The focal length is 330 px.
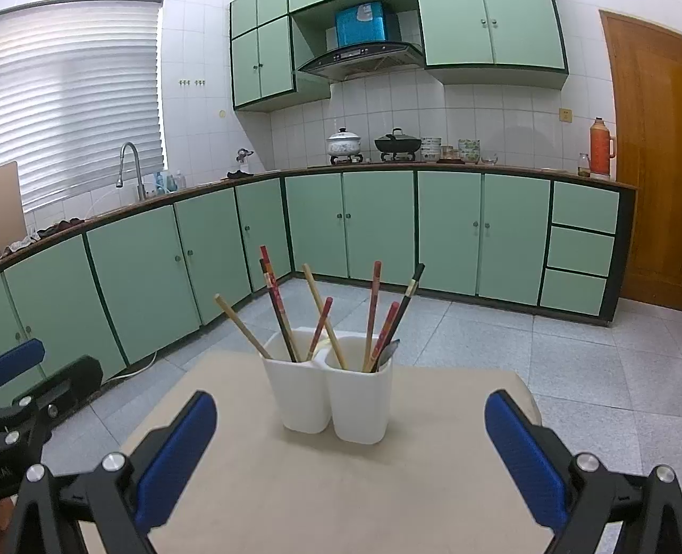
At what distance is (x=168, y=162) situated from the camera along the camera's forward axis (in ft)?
6.445

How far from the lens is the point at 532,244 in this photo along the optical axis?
150.2cm

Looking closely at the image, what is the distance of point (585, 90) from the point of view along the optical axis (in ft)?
4.557

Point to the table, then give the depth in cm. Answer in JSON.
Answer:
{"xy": [349, 541], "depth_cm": 24.8}

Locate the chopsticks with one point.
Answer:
[320, 307]

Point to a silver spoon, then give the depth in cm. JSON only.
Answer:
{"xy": [389, 352], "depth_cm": 36.1}

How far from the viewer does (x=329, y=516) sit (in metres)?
0.280

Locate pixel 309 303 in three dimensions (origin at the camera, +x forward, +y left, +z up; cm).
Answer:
(202.2, 19.9, -16.1)

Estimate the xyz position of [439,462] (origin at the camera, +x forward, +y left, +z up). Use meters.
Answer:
(0.334, -0.119, -0.223)

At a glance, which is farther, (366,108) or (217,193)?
(366,108)

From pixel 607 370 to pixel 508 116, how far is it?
5.399 ft

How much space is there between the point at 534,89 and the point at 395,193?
4.041 feet

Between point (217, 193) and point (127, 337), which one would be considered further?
point (217, 193)

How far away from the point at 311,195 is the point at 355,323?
3.065 feet

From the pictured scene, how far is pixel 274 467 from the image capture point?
0.349 metres

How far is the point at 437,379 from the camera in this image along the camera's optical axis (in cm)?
48.5

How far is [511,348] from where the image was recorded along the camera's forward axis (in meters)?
1.365

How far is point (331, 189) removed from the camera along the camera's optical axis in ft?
6.689

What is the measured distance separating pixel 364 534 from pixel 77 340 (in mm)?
1516

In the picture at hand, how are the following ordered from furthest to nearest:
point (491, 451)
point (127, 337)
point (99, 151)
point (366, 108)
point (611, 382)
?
point (366, 108)
point (99, 151)
point (127, 337)
point (611, 382)
point (491, 451)
